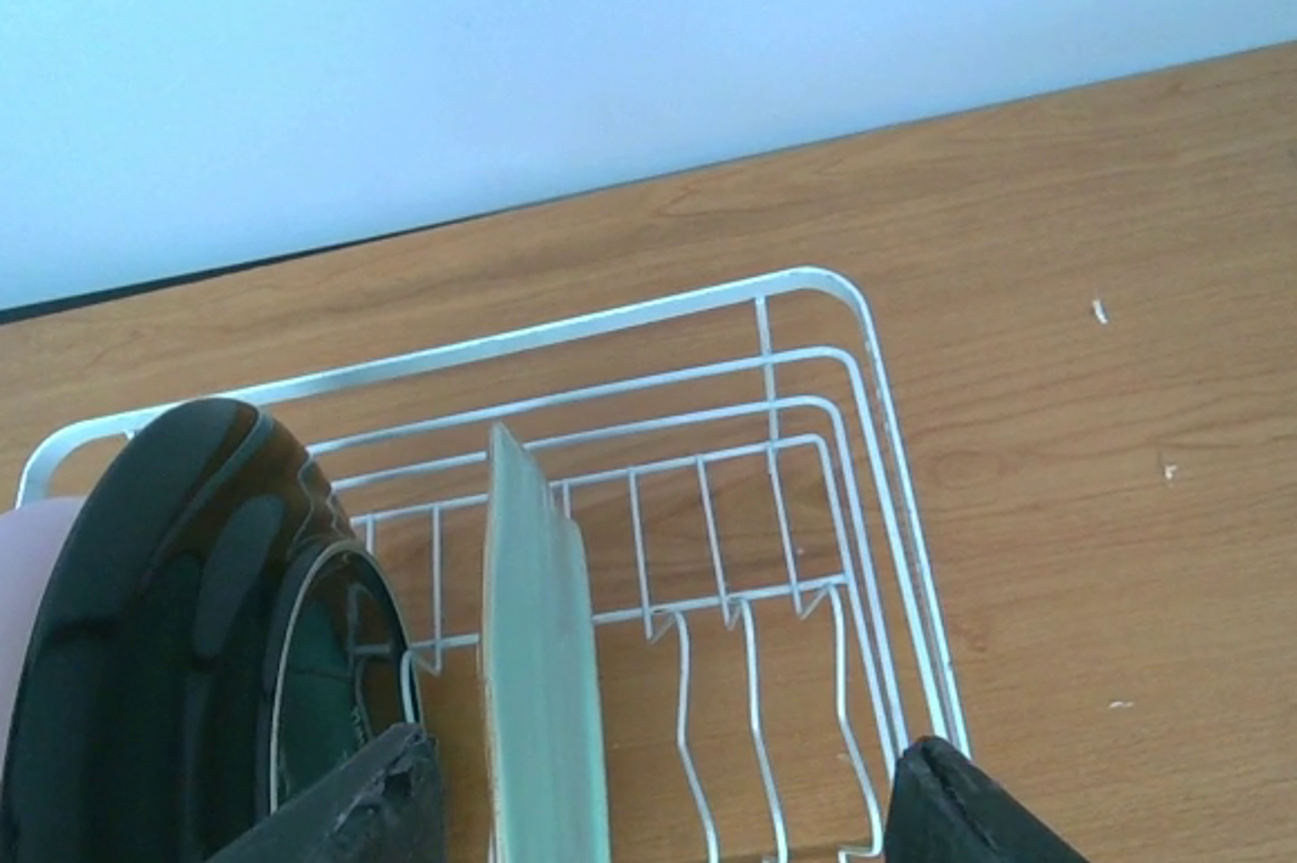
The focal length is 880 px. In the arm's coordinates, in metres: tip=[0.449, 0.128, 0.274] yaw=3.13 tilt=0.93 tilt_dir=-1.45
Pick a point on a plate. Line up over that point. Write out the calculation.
Plate: at (218, 653)
Where the gripper would land: (800, 844)
Offset right in the picture ~ -0.116 m
Offset up in the picture ~ 0.034 m
Picture right, in the arm's axes = (cos(yaw), sin(yaw)) = (cos(3.13), sin(3.13)) = (-1.000, 0.012)
Picture up, in the arm's axes = (-sin(yaw), cos(yaw)) = (-0.012, -1.000)
Move = offset right * picture right + offset up * picture up = -0.116 * (-1.000, 0.012) + 0.034 * (-0.012, -1.000) = (0.116, -0.035) m
Target = tip + move = (0.449, 0.128) + (0.116, -0.035) = (0.565, 0.093) m
Distance to move = sqrt(0.116**2 + (-0.035)**2) = 0.121 m
Lined up already (within 0.02 m)? 0.121 >= 0.02, so no
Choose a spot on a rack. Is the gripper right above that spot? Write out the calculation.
Rack: at (783, 551)
Where the gripper would land: (800, 844)
Offset right in the picture ~ 0.001 m
Offset up in the picture ~ 0.115 m
Picture right, in the arm's axes = (cos(yaw), sin(yaw)) = (cos(3.13), sin(3.13)) = (-1.000, 0.012)
Picture up, in the arm's axes = (-sin(yaw), cos(yaw)) = (-0.012, -1.000)
Move = offset right * picture right + offset up * picture up = 0.001 * (-1.000, 0.012) + 0.115 * (-0.012, -1.000) = (-0.002, -0.115) m
Target = tip + move = (0.449, 0.128) + (-0.002, -0.115) = (0.447, 0.013) m
Distance to move = sqrt((-0.002)**2 + (-0.115)**2) = 0.115 m
Lined up (within 0.02 m)? 0.115 >= 0.02, so no
